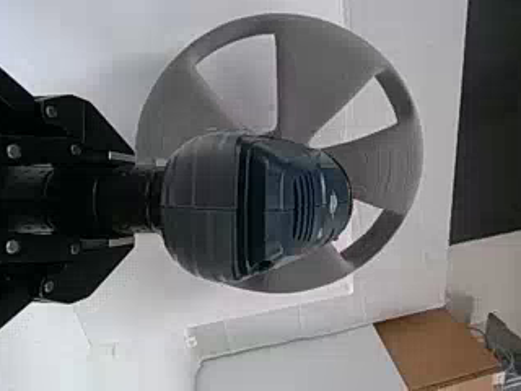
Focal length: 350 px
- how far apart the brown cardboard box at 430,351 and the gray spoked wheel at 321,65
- 123.6 centimeters
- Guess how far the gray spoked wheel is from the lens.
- 31.0 centimeters
